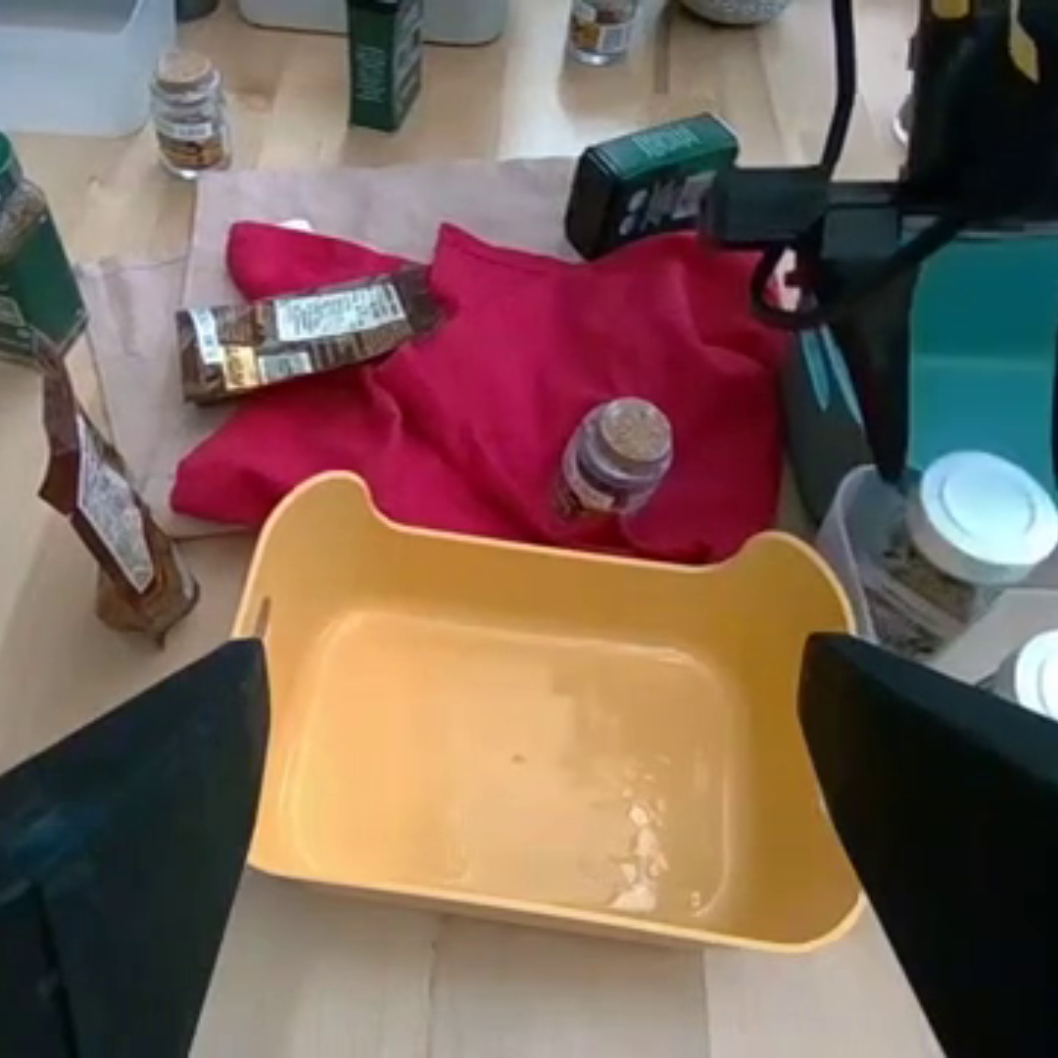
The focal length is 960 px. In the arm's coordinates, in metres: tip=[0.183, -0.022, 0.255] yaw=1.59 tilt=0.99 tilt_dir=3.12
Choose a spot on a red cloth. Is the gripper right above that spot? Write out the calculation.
Red cloth: pixel (468, 354)
Going straight down, the gripper lands at: (417, 1038)
Offset right in the image ≈ 0.020 m
Offset up in the image ≈ 0.287 m
Image right, in the arm's axes = (cos(yaw), sin(yaw)) = (cos(1.59), sin(1.59)) = (-0.019, 1.000)
Image up, in the arm's axes = (-sin(yaw), cos(yaw)) = (-1.000, -0.019)
Move = offset right × image right + offset up × image up = 0.020 × (-0.019, 1.000) + 0.287 × (-1.000, -0.019) = (-0.287, 0.015) m
New position = tip + move = (0.183, -0.022) + (-0.287, 0.015) = (-0.104, -0.007) m
Distance to move = √((-0.287)² + 0.015²) = 0.287 m
Lined up (within 0.02 m)? 0.287 ≥ 0.02, so no
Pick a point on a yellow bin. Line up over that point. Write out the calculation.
Yellow bin: pixel (524, 736)
Going straight down, the gripper lands at: (417, 1038)
Offset right in the image ≈ 0.041 m
Offset up in the image ≈ 0.108 m
Image right, in the arm's axes = (cos(yaw), sin(yaw)) = (cos(1.59), sin(1.59)) = (-0.019, 1.000)
Image up, in the arm's axes = (-sin(yaw), cos(yaw)) = (-1.000, -0.019)
Move = offset right × image right + offset up × image up = 0.041 × (-0.019, 1.000) + 0.108 × (-1.000, -0.019) = (-0.109, 0.039) m
New position = tip + move = (0.183, -0.022) + (-0.109, 0.039) = (0.074, 0.017) m
Distance to move = √((-0.109)² + 0.039²) = 0.116 m
Lined up already (within 0.02 m)? 0.116 ≥ 0.02, so no
